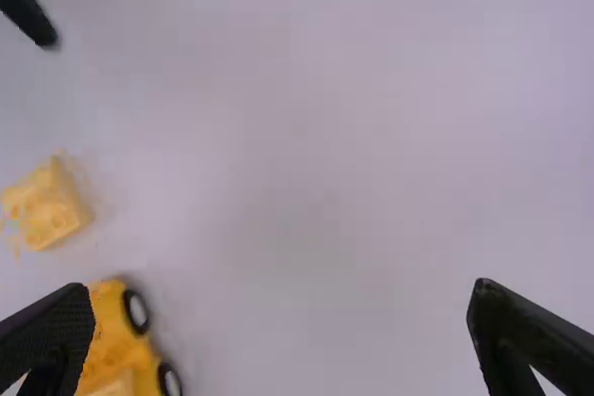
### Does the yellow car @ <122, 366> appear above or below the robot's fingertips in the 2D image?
below

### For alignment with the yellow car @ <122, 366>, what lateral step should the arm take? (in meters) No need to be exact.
0.08 meters to the left

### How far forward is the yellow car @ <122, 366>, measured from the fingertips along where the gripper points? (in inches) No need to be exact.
3 inches

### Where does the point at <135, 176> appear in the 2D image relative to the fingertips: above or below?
above

